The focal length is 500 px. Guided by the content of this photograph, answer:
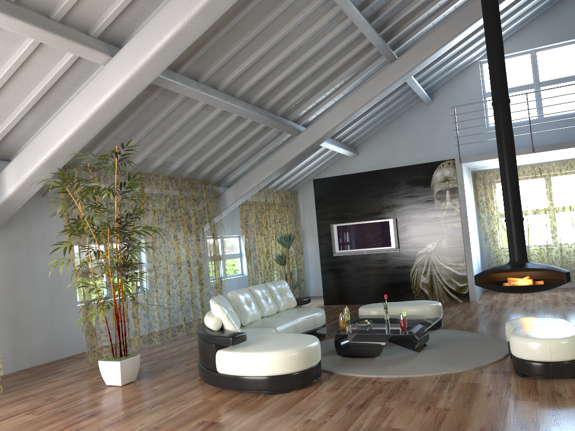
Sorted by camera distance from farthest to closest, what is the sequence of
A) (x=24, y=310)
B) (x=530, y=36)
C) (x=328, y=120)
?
(x=530, y=36) → (x=328, y=120) → (x=24, y=310)

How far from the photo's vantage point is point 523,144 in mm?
10117

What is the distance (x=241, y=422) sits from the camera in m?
3.72

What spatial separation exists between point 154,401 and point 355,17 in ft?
16.5

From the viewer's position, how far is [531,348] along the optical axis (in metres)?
4.14

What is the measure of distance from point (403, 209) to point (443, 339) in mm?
3913

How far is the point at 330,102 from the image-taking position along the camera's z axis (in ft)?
29.3

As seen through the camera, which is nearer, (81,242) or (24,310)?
(24,310)

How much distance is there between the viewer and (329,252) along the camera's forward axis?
10.1m

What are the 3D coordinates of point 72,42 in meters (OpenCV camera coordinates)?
(-1.90, -1.53, 4.41)

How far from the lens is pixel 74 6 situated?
441cm

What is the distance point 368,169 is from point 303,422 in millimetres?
8523

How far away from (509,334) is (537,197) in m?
11.3

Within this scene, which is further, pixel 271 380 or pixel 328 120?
pixel 328 120

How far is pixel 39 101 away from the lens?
524 centimetres

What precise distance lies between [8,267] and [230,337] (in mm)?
3533

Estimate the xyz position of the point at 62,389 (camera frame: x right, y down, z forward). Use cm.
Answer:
(-233, 180, 515)

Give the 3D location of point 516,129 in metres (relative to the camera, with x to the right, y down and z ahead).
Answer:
(4.69, -1.75, 10.17)

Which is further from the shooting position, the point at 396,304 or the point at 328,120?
the point at 328,120

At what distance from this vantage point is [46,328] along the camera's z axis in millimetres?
6707

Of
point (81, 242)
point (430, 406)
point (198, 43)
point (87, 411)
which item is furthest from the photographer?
point (81, 242)

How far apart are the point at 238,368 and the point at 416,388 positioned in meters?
1.55

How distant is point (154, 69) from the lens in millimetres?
4777
